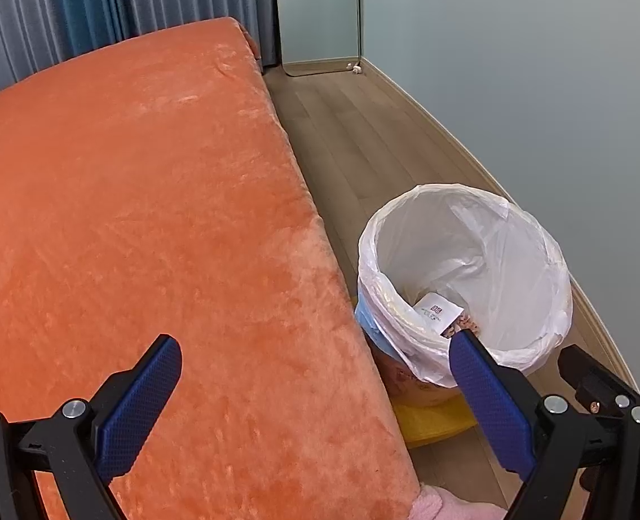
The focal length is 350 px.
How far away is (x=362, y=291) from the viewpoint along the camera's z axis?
0.346m

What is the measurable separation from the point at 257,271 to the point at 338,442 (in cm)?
20.1

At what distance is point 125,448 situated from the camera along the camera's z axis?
0.068m

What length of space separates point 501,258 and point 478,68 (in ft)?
3.109

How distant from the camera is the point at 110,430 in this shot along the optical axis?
6.3 cm

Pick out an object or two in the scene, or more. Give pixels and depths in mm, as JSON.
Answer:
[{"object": "orange plush bedspread", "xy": [97, 263], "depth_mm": 386}]

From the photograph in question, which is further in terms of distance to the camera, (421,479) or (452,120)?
(452,120)

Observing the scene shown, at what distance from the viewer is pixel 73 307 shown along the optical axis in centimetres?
34.4

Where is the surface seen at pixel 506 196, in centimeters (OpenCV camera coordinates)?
(66.7, -21.6, 110.1)

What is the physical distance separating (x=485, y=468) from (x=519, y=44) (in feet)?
3.887

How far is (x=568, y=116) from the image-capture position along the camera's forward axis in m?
0.734

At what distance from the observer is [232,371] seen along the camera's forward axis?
1.010 ft

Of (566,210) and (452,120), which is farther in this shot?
(452,120)

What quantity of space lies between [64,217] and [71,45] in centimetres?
168.2

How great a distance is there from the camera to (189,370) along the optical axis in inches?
12.07

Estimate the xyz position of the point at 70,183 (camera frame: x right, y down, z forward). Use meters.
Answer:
(-0.445, -0.129, 0.491)

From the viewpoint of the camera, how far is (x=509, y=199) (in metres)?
1.094

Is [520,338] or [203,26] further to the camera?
[203,26]
